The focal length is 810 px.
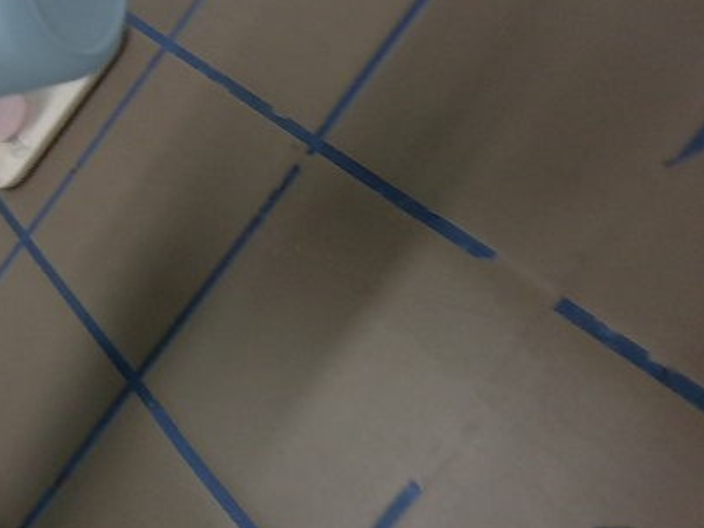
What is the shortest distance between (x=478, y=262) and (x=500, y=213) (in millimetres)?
35

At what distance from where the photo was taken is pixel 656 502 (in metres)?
0.430

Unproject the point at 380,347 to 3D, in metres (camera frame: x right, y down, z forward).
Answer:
(0.019, 0.055, 0.541)

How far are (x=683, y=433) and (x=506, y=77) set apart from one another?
25.8cm

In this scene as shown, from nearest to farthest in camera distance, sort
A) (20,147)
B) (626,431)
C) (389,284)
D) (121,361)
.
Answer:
1. (626,431)
2. (389,284)
3. (121,361)
4. (20,147)

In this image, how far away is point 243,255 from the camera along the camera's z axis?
631 mm

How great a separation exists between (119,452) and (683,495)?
0.406 meters

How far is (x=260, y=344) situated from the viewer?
593 millimetres

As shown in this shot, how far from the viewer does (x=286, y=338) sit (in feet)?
1.913

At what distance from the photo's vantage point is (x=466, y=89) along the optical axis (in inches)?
22.68

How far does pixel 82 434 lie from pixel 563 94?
17.83 inches

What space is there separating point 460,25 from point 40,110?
47.9 cm

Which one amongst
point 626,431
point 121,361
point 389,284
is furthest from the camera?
point 121,361

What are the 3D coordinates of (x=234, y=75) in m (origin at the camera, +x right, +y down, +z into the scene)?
(-0.103, -0.166, 0.707)

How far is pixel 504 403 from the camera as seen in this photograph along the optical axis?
1.597 ft

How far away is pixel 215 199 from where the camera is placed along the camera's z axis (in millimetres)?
667

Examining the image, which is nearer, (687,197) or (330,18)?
(687,197)

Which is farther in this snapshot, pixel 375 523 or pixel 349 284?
pixel 349 284

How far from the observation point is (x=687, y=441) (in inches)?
17.03

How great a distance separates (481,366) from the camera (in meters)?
0.502

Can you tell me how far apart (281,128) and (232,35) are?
0.429 ft

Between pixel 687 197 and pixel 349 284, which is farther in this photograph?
pixel 349 284

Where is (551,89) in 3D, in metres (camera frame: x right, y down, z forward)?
(0.129, -0.114, 0.541)
